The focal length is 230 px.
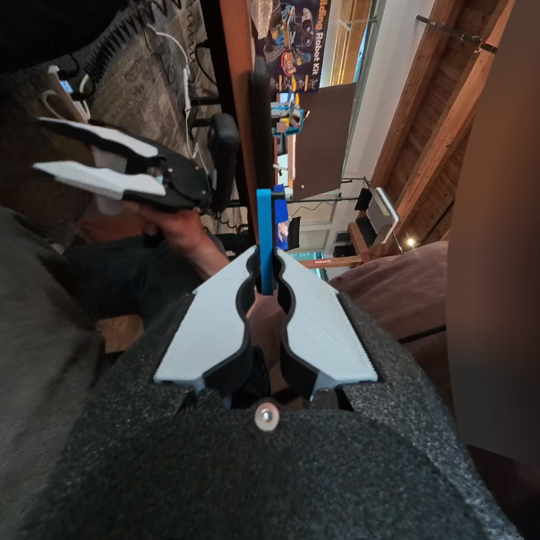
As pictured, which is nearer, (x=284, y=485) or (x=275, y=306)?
(x=284, y=485)

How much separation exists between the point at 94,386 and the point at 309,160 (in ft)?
3.47

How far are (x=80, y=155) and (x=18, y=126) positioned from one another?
0.21 metres

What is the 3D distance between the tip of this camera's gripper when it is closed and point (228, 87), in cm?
31.7

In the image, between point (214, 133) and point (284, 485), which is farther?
point (214, 133)

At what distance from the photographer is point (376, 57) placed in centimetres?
337.4

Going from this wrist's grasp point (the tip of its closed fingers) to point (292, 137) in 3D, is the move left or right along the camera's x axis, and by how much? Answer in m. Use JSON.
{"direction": "right", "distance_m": 0.089}

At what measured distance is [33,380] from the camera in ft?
0.60

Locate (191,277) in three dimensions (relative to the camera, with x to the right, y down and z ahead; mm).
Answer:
(-138, 14, 396)

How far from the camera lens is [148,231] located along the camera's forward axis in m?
0.30

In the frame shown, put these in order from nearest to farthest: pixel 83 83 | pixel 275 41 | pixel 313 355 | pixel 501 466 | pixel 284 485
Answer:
1. pixel 284 485
2. pixel 313 355
3. pixel 501 466
4. pixel 275 41
5. pixel 83 83

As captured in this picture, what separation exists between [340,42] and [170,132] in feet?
11.74

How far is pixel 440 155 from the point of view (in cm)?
330.4

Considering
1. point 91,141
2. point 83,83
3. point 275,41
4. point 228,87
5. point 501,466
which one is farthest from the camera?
point 83,83

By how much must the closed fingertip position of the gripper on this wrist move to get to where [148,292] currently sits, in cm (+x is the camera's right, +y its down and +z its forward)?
(-20.0, 5.2, 22.1)

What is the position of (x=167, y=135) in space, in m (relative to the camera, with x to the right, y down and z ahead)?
(-0.740, -0.967, 1.632)

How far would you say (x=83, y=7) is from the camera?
420mm

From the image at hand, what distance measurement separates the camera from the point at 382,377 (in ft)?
0.21

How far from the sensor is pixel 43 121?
0.676 feet

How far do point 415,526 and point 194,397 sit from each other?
51mm

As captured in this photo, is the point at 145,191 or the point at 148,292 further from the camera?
the point at 148,292

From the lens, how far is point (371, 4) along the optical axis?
312.3cm

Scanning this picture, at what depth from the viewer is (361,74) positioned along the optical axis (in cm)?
367.2

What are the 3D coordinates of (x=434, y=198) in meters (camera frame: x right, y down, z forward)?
(2.693, -1.175, 3.705)

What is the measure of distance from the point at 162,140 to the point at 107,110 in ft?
1.81

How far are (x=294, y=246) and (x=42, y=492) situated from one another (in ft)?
8.33

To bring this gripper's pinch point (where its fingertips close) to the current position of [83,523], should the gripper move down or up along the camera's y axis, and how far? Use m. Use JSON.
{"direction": "down", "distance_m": 0.057}
